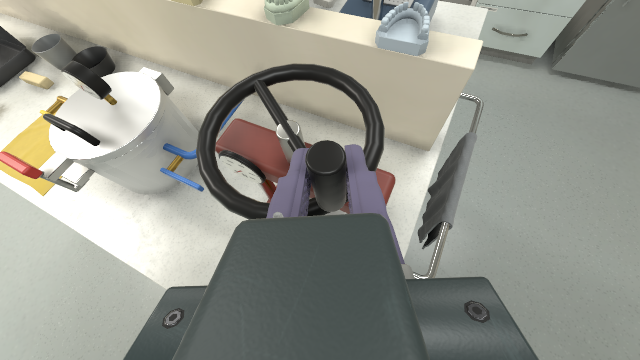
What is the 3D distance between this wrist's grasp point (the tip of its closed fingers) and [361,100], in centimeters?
8.3

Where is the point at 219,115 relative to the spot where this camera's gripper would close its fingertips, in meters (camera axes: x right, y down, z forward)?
(-0.098, -0.045, 0.064)

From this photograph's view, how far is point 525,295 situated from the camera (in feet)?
3.774

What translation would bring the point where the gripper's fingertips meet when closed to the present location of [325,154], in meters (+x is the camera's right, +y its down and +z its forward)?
(-0.003, 0.001, -0.036)

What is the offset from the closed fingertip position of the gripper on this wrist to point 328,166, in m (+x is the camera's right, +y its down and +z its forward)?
(-0.001, 0.008, -0.039)

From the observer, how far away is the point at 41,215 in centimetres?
157.8

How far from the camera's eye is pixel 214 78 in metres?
0.633

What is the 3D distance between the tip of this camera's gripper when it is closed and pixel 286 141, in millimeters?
61

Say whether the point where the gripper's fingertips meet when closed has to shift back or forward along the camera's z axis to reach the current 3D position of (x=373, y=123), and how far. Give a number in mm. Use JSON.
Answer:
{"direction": "forward", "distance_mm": 41}

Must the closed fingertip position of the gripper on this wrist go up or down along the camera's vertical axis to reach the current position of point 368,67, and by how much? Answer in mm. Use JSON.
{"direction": "up", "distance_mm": 163}

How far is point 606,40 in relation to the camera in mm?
1412

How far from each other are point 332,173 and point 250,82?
166 mm

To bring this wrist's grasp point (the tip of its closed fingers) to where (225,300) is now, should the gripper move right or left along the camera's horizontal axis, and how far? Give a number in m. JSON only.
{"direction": "left", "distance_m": 0.019}

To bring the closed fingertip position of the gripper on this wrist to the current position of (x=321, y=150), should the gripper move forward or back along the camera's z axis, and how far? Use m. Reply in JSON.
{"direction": "back", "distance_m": 0.035}

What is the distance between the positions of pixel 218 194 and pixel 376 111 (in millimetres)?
146

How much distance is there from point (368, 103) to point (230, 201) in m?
0.140

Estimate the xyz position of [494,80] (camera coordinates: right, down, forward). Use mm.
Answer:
(1188, -677, 1711)

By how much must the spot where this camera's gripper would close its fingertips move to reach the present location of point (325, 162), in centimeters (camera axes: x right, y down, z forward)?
(-0.3, 0.6, -3.8)

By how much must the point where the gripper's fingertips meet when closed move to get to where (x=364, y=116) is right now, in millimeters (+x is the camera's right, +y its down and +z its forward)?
(33, -40, 51)

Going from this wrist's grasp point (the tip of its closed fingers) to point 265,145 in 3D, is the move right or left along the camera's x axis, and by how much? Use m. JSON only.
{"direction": "left", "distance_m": 0.065}
